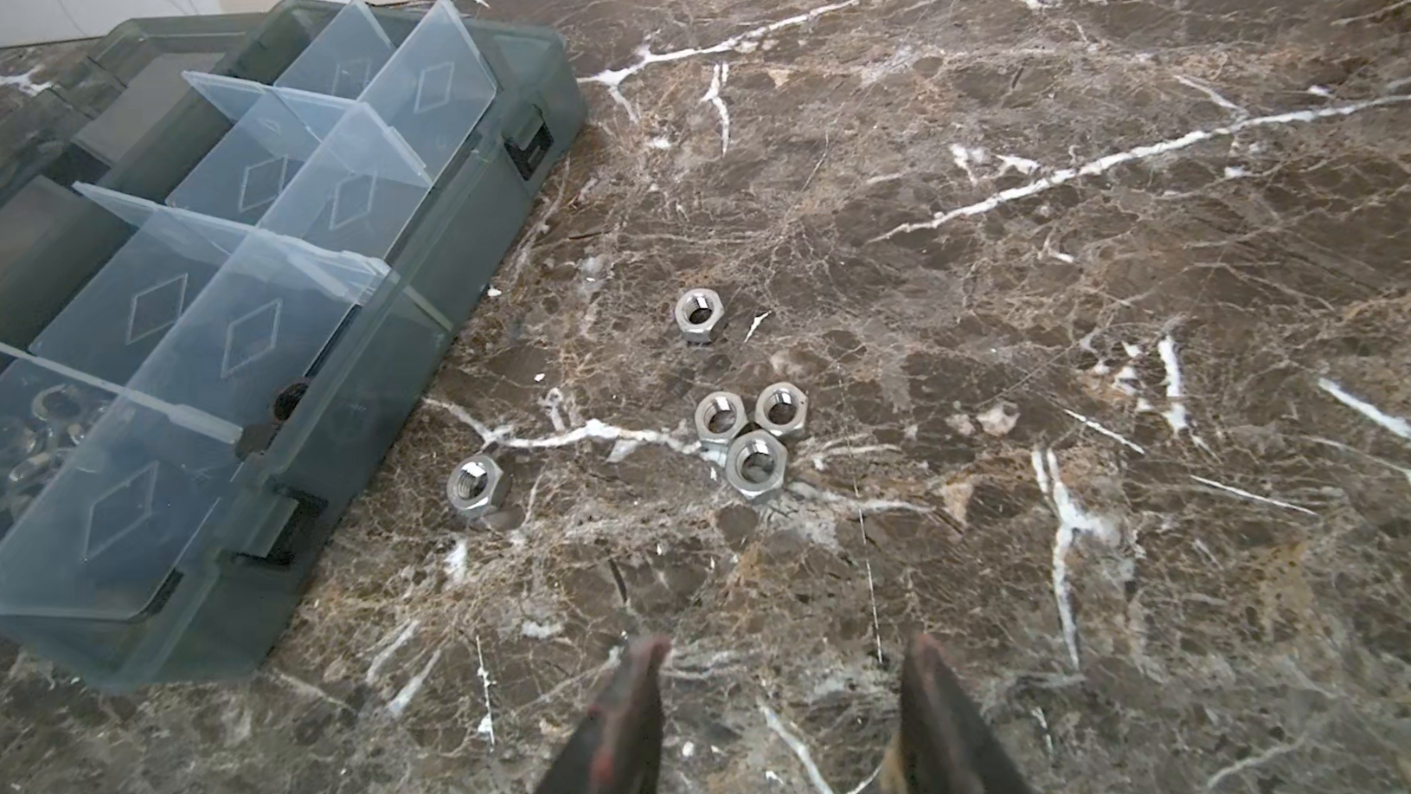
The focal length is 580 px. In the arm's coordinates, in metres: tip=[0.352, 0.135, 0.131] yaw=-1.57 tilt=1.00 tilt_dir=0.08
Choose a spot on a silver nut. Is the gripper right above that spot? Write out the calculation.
Silver nut: pixel (754, 470)
Going straight down, the gripper lands at: (824, 698)
Error right in the image ≈ -0.026 m
Error up in the image ≈ 0.075 m
Image right, in the arm's axes = (cos(yaw), sin(yaw)) = (cos(-1.57), sin(-1.57)) = (0.001, -1.000)
Image up, in the arm's axes = (-sin(yaw), cos(yaw)) = (1.000, 0.001)
Move = error right × image right + error up × image up = -0.026 × (0.001, -1.000) + 0.075 × (1.000, 0.001) = (0.075, 0.026) m
Target = tip + move = (0.352, 0.135) + (0.075, 0.026) = (0.427, 0.161) m
Distance to move = √(0.075² + 0.026²) = 0.079 m
Lined up (within 0.02 m)? 0.079 ≥ 0.02, so no
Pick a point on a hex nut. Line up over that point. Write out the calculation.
Hex nut: pixel (720, 416)
Going straight down, the gripper lands at: (824, 698)
Error right in the image ≈ -0.042 m
Error up in the image ≈ 0.097 m
Image right, in the arm's axes = (cos(yaw), sin(yaw)) = (cos(-1.57), sin(-1.57)) = (0.001, -1.000)
Image up, in the arm's axes = (-sin(yaw), cos(yaw)) = (1.000, 0.001)
Move = error right × image right + error up × image up = -0.042 × (0.001, -1.000) + 0.097 × (1.000, 0.001) = (0.097, 0.042) m
Target = tip + move = (0.352, 0.135) + (0.097, 0.042) = (0.449, 0.177) m
Distance to move = √(0.097² + 0.042²) = 0.106 m
Lined up before the move (within 0.02 m)? 0.106 ≥ 0.02, so no
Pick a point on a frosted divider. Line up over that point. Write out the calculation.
Frosted divider: pixel (344, 55)
Going straight down, the gripper lands at: (824, 698)
Error right in the image ≈ -0.255 m
Error up in the image ≈ 0.286 m
Image right, in the arm's axes = (cos(yaw), sin(yaw)) = (cos(-1.57), sin(-1.57)) = (0.001, -1.000)
Image up, in the arm's axes = (-sin(yaw), cos(yaw)) = (1.000, 0.001)
Move = error right × image right + error up × image up = -0.255 × (0.001, -1.000) + 0.286 × (1.000, 0.001) = (0.286, 0.255) m
Target = tip + move = (0.352, 0.135) + (0.286, 0.255) = (0.638, 0.390) m
Distance to move = √(0.286² + 0.255²) = 0.383 m
Lined up before the move (within 0.02 m)? 0.383 ≥ 0.02, so no
